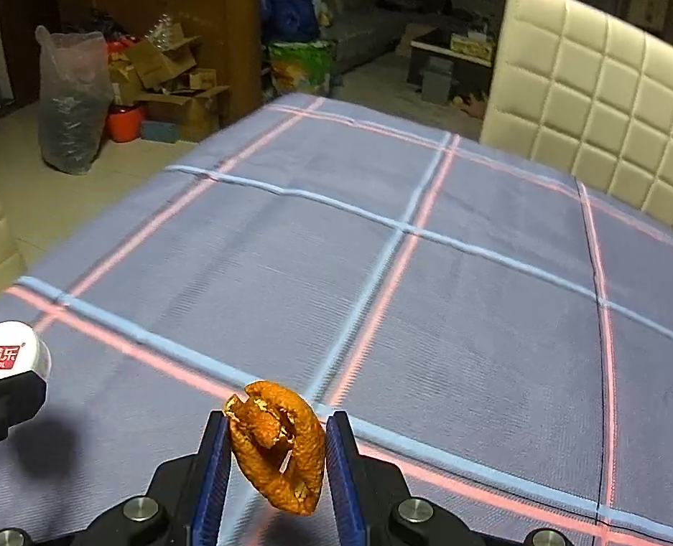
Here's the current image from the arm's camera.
Of the two, the spot at (486, 29) and the spot at (437, 56), which one is farther back? Tell me briefly.
the spot at (486, 29)
From the camera, how far is the spot at (148, 207) in inches? Tell me briefly.
11.6 inches from the camera.
Please estimate how far the spot at (195, 135) lies from the spot at (148, 207). (Unit: inches) Tell me briefly.
Roughly 78.2 inches in a straight line.
Please report the distance between the lens and the spot at (485, 404). (Unit: inches) Tell me briefly.
Somewhere near 7.9 inches.
Is it the case that the spot at (195, 135) is closer to the camera than the spot at (197, 473)? Write 1 for yes and 0 for no.
0
